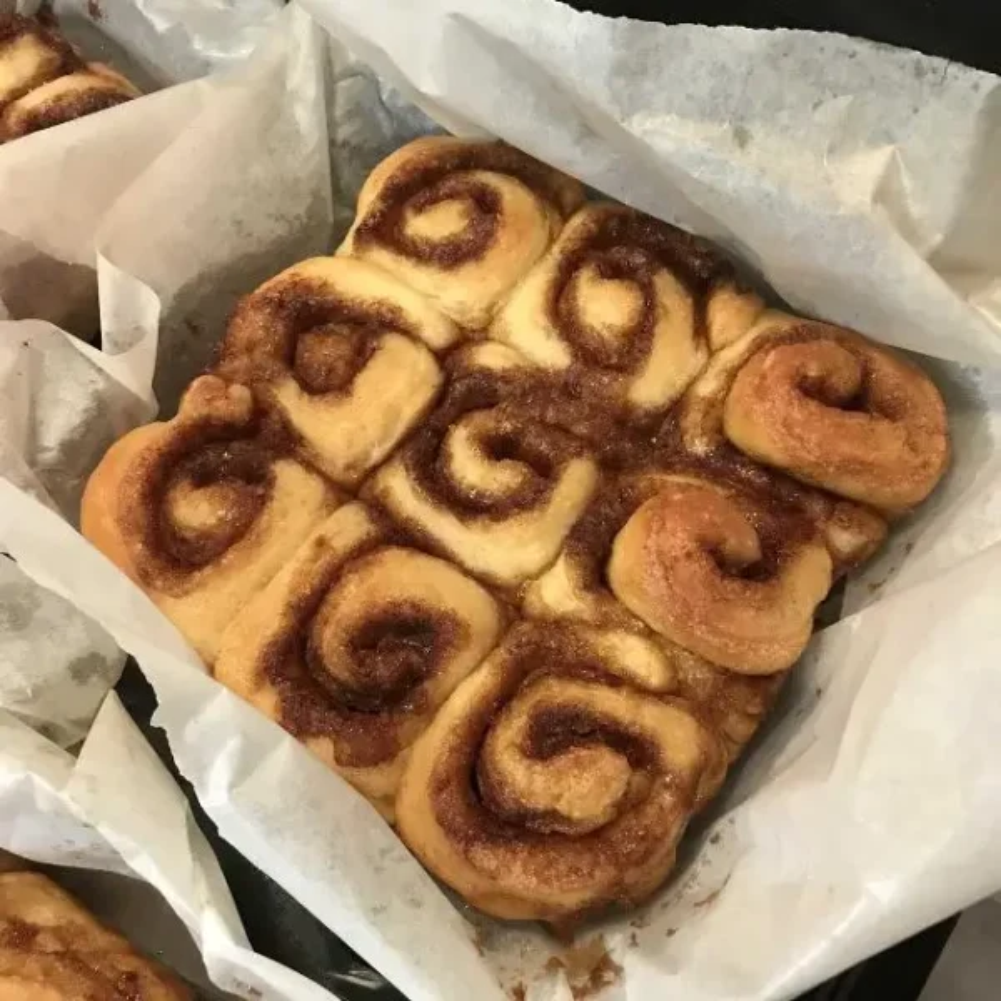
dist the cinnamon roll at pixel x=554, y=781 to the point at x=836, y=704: 0.074 m
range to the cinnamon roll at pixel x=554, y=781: 0.450 m
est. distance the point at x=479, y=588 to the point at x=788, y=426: 0.085 m
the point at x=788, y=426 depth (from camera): 0.482 m
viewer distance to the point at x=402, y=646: 0.478 m
